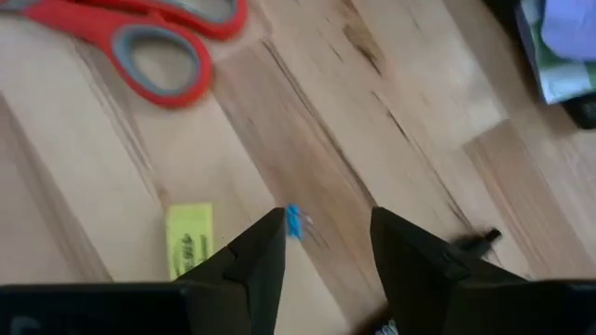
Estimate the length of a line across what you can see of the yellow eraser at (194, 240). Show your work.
Actual span ≈ 2.1 cm
Edges: (167, 242), (212, 240)
Apparent span = √((212 - 167)² + (242 - 240)²) = 45 px
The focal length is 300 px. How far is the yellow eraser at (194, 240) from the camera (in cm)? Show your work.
Depth = focal length × actual span / apparent span = 300 × 2.1 / 45 = 14.0 cm
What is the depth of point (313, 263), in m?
0.152
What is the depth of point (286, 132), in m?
0.153
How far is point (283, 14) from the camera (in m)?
0.155
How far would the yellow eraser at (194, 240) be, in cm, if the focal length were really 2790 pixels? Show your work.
Depth = focal length × actual span / apparent span = 2790 × 2.1 / 45 = 130.2 cm
